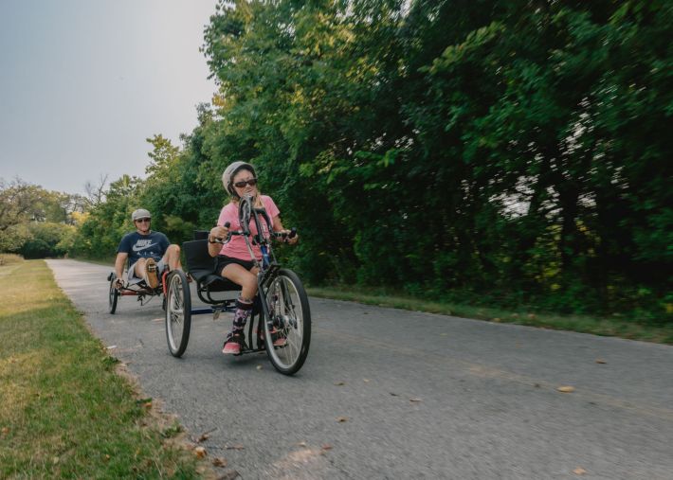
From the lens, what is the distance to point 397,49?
353 inches

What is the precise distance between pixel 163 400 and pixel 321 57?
7.66 meters

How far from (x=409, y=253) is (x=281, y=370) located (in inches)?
234

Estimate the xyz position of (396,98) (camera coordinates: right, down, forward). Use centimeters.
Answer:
(114, -267, 923)

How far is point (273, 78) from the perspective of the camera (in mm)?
9961

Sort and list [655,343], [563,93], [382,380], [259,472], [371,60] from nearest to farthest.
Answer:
[259,472] → [382,380] → [655,343] → [563,93] → [371,60]

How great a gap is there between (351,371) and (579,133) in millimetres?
4698

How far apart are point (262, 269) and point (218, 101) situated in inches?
641

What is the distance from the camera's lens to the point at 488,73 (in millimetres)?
7410

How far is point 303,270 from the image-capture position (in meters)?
13.4

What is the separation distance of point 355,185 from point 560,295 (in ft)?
15.7

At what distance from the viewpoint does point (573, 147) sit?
275 inches

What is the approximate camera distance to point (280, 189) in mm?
12141

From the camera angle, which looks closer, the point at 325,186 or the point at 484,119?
the point at 484,119

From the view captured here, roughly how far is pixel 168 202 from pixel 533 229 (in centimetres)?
2199

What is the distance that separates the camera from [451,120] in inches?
286

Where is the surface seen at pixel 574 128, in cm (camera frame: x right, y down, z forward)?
(326, -153, 669)

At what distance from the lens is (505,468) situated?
2.54 metres

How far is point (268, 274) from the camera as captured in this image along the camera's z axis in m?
4.73

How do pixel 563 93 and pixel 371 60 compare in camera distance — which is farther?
pixel 371 60

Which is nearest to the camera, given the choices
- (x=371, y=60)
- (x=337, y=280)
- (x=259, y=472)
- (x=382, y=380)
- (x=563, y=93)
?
(x=259, y=472)

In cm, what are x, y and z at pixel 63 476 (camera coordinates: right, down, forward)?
(-145, 126, 261)
